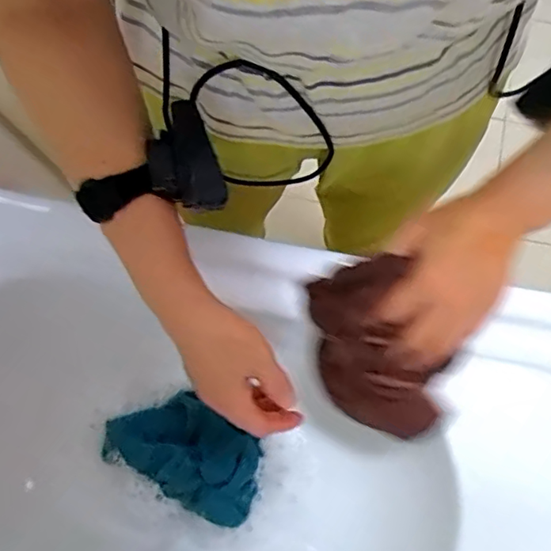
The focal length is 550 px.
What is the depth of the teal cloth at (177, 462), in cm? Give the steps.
Opposite edges: (106, 422), (250, 508)
Physical size ≈ 17.9 cm
Size in pixels = √((250 − 106)² + (508 − 422)²) = 168 px
Depth = focal length × physical size / size in pixels = 550 × 17.9 / 168 = 58.6 cm
